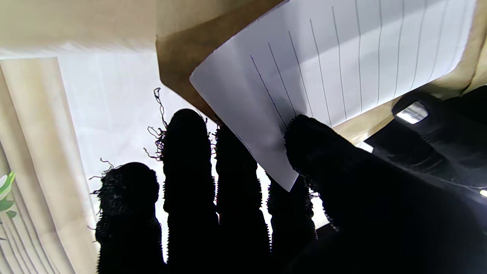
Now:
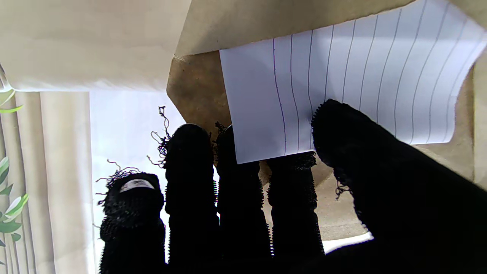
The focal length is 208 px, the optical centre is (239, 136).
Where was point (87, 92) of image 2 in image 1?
[55, 57]
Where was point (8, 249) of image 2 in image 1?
[6, 226]
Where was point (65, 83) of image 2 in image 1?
[27, 48]
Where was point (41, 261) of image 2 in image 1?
[43, 232]
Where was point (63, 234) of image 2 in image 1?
[61, 206]
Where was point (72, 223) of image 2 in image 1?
[67, 195]
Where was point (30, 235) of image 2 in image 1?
[26, 211]
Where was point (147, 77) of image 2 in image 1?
[122, 36]
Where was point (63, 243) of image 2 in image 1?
[62, 214]
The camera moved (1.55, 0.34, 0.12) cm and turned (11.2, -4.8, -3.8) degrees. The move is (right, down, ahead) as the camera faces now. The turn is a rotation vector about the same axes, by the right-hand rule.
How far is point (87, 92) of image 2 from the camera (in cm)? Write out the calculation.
Same point in image 1: (55, 57)
Lens distortion: small
With the camera's turn undone = (55, 57) rotated by (-11.2, 4.8, 3.8) degrees = (96, 94)
Shift in x = 96 - 87 = 9 px, too small to triangulate
Depth ≈ 39.9 cm
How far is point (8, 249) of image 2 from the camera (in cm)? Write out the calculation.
Same point in image 1: (6, 226)
Lens distortion: too large to triangulate
Depth ≈ 41.1 cm
